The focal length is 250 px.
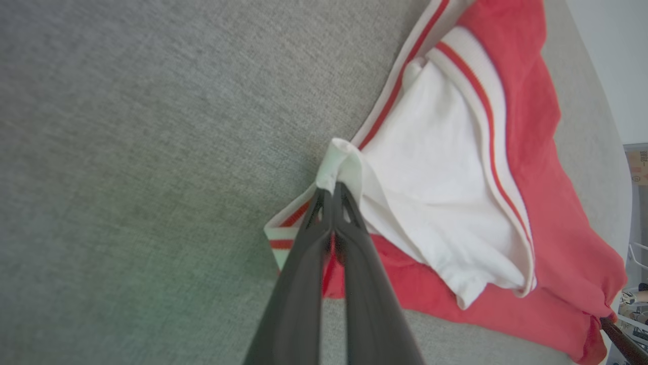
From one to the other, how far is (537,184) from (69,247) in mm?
249

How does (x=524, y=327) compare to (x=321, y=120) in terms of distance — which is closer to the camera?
(x=321, y=120)

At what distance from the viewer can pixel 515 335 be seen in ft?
0.623

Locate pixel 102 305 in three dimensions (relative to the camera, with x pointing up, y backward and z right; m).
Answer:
(-0.044, -0.078, -0.073)

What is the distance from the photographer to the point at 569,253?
7.63 inches

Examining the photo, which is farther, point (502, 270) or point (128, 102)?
point (502, 270)

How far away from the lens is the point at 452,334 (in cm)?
15.9

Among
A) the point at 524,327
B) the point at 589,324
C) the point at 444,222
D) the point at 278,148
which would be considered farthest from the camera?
the point at 589,324

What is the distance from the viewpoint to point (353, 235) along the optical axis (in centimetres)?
7.6

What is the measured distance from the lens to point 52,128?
0.069 m

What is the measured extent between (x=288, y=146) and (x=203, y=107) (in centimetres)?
3.3

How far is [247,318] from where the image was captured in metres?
0.099

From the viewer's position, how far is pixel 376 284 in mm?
62

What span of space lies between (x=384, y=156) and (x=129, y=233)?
99 mm

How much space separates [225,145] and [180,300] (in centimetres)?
5.9

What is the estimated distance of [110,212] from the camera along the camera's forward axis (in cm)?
7.7

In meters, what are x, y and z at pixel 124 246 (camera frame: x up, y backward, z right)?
(-0.024, -0.079, -0.066)

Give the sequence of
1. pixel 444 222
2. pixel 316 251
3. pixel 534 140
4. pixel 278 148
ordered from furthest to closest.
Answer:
pixel 534 140 > pixel 444 222 > pixel 278 148 > pixel 316 251

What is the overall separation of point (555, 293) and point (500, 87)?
205 mm

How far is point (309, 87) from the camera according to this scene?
10.1cm

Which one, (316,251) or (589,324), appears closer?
(316,251)

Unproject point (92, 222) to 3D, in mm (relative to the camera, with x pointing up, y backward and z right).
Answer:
(-16, -75, -73)
